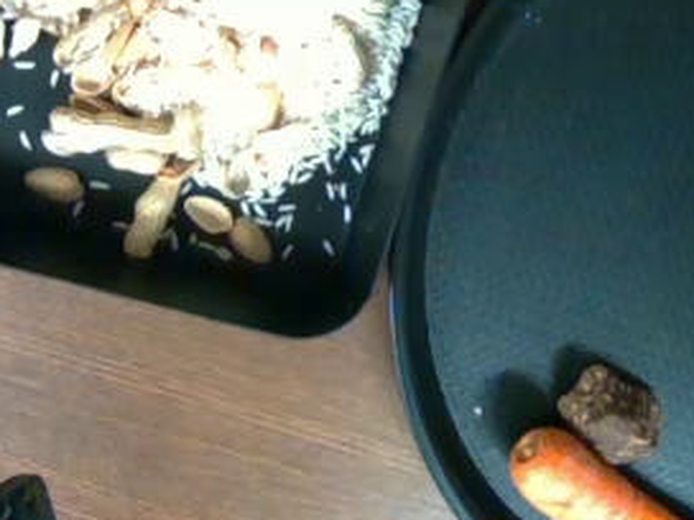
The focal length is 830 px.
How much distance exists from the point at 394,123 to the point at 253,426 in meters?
0.133

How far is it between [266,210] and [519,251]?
0.101m

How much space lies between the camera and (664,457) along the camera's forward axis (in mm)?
354

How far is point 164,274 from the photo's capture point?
1.046 ft

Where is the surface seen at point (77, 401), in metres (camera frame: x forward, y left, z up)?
(0.337, 0.101, -0.054)

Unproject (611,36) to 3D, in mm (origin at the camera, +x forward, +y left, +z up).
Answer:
(310, -103, 87)

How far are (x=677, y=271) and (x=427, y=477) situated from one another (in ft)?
0.450

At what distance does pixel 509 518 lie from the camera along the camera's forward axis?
352mm

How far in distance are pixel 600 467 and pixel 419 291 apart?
4.20 inches

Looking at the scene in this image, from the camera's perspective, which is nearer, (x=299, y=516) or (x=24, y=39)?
(x=24, y=39)

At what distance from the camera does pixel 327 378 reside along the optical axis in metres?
0.340

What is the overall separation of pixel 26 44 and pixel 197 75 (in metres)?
0.058

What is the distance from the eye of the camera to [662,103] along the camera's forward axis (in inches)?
12.51

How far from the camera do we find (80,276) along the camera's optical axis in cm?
30.4

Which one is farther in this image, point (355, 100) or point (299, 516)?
point (299, 516)

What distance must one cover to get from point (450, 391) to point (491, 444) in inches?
1.21

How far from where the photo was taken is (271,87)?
1.009ft

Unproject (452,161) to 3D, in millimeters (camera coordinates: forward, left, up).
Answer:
(320, -42, 38)

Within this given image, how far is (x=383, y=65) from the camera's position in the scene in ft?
1.014

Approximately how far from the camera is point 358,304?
1.026 ft

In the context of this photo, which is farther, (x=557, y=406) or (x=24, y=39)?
(x=557, y=406)
